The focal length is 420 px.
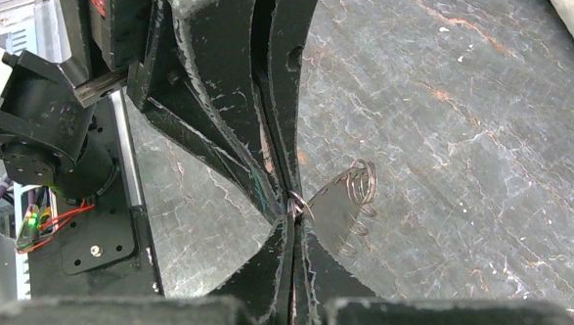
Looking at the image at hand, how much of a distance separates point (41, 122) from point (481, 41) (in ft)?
1.490

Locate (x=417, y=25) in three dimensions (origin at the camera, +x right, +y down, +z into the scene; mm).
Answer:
(156, -163, 505)

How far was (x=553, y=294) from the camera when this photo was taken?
1.159ft

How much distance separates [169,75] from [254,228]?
0.273 m

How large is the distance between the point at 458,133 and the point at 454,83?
6.4 cm

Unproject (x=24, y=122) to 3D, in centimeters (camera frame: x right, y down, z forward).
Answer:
(-18.8, -2.8, 30.9)

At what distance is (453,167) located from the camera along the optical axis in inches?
16.39

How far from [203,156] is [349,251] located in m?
0.240

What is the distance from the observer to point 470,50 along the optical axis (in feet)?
1.578

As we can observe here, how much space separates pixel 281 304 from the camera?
7.3 centimetres

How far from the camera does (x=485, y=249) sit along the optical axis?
37.6cm

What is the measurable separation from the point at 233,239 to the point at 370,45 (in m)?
0.274

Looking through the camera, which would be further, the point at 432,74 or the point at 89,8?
the point at 432,74

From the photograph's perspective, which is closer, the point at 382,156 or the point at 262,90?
the point at 262,90

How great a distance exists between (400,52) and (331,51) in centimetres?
8.0

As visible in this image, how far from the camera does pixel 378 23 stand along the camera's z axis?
51.2 centimetres

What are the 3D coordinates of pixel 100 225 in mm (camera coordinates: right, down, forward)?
(-180, 61, 411)

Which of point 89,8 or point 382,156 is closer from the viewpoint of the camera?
point 89,8

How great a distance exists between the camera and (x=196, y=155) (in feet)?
0.599

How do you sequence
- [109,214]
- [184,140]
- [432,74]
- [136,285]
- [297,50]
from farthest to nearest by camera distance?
1. [432,74]
2. [109,214]
3. [136,285]
4. [184,140]
5. [297,50]

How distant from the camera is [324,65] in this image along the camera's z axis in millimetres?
490

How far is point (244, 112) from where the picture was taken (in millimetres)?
138

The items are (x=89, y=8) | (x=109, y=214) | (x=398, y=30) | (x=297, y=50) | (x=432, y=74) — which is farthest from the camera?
(x=398, y=30)
